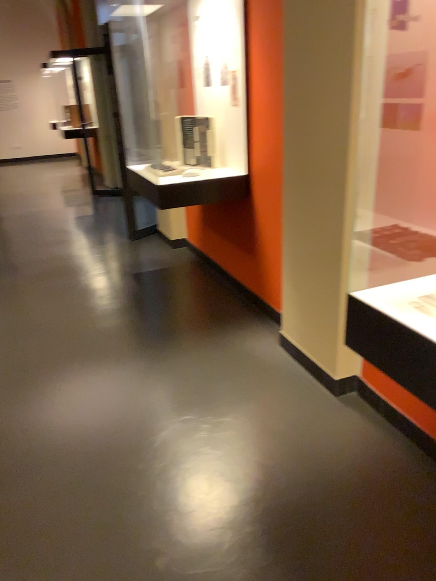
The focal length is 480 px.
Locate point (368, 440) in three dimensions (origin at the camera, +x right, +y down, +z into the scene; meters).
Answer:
(0.63, 0.65, 2.01)

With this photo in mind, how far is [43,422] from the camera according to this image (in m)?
2.23

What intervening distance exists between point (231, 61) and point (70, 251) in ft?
8.38

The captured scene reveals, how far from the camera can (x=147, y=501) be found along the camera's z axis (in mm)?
1755

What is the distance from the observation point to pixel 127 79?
457 centimetres

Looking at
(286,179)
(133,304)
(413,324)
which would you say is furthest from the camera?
(133,304)

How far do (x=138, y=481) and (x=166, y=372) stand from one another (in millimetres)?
789

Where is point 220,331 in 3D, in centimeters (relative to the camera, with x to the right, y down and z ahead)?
(2, 29, 298)

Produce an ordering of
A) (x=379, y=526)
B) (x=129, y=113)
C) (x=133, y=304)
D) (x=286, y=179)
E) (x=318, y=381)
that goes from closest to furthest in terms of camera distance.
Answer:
(x=379, y=526) < (x=286, y=179) < (x=318, y=381) < (x=133, y=304) < (x=129, y=113)

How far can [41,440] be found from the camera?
2.11 metres

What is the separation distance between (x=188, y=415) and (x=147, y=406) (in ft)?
0.71

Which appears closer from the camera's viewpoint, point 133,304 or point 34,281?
point 133,304

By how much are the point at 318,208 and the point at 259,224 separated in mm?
809

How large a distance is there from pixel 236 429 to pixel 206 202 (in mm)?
1513

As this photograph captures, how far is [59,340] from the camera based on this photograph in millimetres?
2986

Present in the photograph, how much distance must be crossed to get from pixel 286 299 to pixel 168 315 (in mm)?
1061

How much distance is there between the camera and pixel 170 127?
3.52 meters

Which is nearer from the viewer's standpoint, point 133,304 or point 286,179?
point 286,179

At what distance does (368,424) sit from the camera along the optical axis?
2.10 m

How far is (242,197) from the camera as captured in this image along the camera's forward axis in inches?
122

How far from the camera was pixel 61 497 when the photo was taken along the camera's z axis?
1.80m

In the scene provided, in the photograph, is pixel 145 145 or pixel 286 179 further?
pixel 145 145

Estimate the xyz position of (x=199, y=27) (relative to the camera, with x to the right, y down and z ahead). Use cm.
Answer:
(-11, -167, 312)
